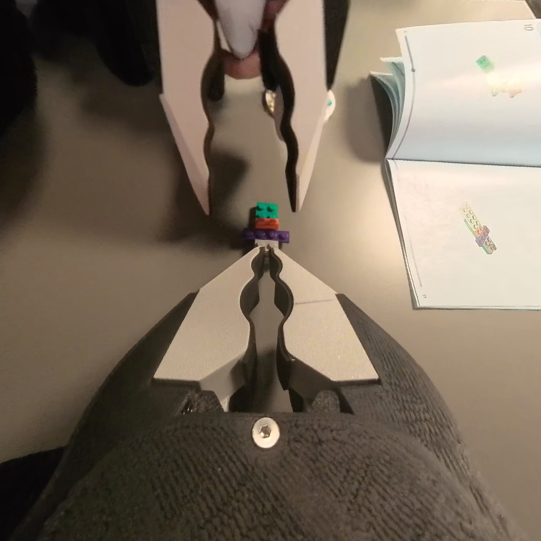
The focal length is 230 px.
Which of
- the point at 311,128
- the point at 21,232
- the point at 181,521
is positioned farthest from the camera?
the point at 21,232

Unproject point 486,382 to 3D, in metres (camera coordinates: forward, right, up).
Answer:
(0.147, 0.135, -0.070)

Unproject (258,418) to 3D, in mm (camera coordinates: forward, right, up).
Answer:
(53, -3, -33)

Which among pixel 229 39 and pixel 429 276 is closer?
pixel 229 39

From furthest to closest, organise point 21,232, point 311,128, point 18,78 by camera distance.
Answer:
1. point 18,78
2. point 21,232
3. point 311,128

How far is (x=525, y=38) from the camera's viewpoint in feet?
0.608

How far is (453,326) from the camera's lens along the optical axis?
15.8 centimetres

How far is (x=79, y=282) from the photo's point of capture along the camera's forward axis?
0.479 ft

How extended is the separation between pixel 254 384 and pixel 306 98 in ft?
0.526

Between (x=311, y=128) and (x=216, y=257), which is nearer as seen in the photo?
(x=311, y=128)

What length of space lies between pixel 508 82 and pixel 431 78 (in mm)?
57

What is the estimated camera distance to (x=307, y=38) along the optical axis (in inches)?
4.52

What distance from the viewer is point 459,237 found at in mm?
181

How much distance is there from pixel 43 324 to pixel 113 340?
1.66 inches

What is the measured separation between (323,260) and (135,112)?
19.9cm

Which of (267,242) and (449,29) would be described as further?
(449,29)

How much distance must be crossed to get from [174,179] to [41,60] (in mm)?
179

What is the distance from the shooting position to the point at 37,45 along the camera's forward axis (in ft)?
0.695

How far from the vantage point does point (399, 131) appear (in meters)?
0.185

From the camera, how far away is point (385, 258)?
0.561 feet

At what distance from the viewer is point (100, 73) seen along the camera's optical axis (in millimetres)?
208

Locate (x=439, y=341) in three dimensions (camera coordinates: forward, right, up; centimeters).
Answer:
(15.4, 11.1, -4.7)

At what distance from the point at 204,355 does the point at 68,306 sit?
0.408 feet
